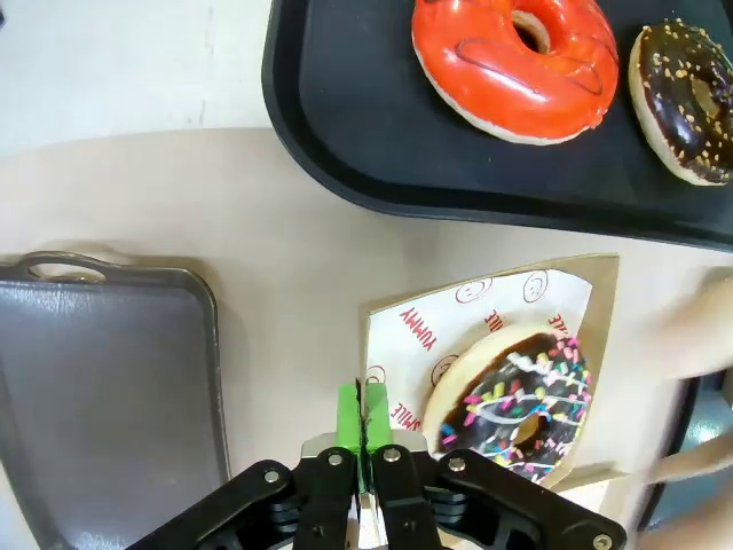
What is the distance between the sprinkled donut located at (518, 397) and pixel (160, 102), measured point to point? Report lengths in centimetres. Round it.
32cm
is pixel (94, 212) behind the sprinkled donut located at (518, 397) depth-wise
Yes
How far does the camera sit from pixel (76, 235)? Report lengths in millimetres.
289mm
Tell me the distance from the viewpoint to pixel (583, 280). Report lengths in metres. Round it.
0.17m
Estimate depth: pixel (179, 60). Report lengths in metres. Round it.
0.28m
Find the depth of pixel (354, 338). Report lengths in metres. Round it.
0.32m
